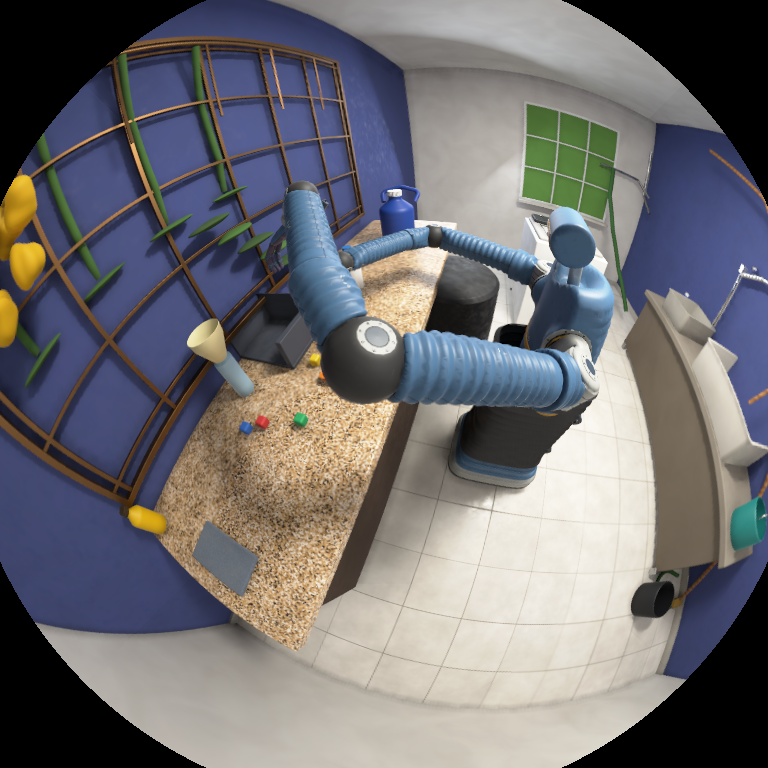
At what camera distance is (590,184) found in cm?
167.5

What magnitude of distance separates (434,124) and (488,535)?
4.09 m

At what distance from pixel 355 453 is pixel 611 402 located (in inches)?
86.49

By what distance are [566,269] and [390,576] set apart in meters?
1.61

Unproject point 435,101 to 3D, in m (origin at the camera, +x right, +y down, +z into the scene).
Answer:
(0.611, -3.350, 1.624)

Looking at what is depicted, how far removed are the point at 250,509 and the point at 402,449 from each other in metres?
1.00

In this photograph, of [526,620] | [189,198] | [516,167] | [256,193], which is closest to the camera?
[189,198]

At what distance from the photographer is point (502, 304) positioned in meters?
2.40

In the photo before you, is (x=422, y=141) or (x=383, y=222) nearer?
(x=383, y=222)

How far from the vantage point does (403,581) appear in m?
1.12

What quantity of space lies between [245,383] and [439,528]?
125.4 cm

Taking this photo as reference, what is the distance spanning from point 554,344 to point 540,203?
10.224 feet

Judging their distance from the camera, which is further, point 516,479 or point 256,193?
point 516,479

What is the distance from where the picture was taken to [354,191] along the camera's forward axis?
4.602ft

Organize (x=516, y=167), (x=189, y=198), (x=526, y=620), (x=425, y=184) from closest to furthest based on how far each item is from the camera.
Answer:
(x=189, y=198)
(x=526, y=620)
(x=516, y=167)
(x=425, y=184)

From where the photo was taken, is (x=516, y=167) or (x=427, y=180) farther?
(x=427, y=180)

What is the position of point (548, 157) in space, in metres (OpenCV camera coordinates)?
(1.950, -2.685, 1.700)

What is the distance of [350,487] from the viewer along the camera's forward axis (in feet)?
2.03

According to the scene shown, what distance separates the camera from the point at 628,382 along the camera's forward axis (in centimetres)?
163.0

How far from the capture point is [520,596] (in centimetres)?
94.0

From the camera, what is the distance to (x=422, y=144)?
2.18 metres

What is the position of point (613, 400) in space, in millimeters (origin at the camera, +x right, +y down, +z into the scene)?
(1973, 142, 1563)

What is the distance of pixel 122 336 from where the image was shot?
45.4 cm
